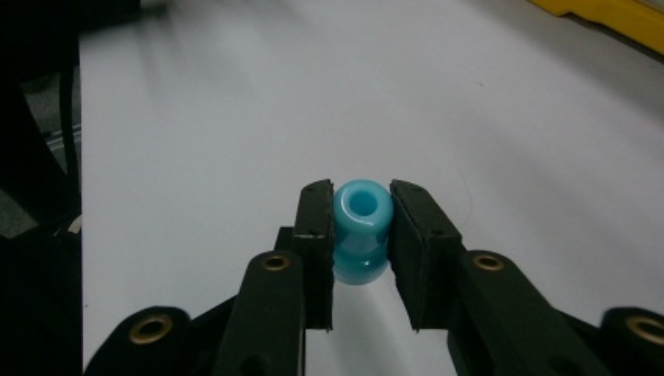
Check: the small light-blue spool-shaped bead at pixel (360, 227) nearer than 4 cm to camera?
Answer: no
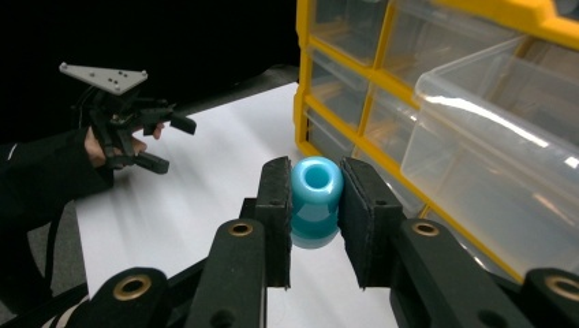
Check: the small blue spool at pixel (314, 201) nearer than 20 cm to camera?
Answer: yes
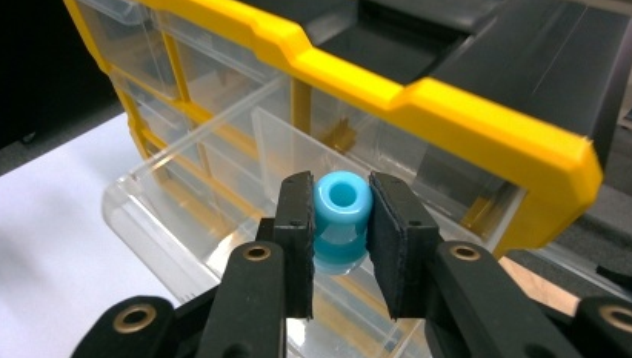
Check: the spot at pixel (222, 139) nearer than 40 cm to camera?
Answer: yes
